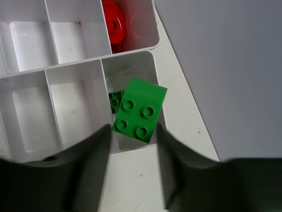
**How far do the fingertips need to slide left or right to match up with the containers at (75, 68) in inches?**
2.5 inches left.

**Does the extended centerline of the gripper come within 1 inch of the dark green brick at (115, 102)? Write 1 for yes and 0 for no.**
0

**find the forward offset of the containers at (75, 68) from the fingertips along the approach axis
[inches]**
2.6 inches.

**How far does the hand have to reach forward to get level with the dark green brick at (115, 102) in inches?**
3.3 inches.

